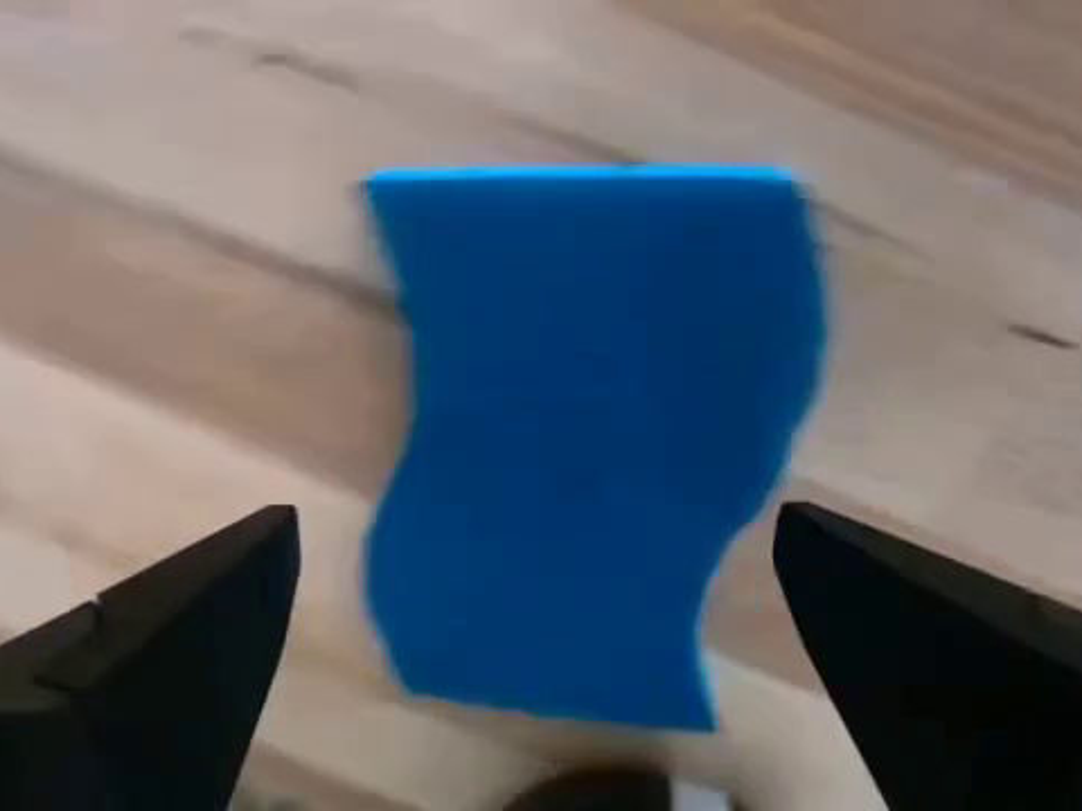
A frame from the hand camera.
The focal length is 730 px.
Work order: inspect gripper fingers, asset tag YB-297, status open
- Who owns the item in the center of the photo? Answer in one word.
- Unknown
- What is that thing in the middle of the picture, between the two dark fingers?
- A flat blue piece with wavy sides
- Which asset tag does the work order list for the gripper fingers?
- The work order lists asset tag YB-297.
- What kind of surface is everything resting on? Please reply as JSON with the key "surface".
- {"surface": "light wood with visible grain"}
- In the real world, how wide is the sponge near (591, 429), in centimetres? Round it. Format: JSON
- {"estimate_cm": 7}
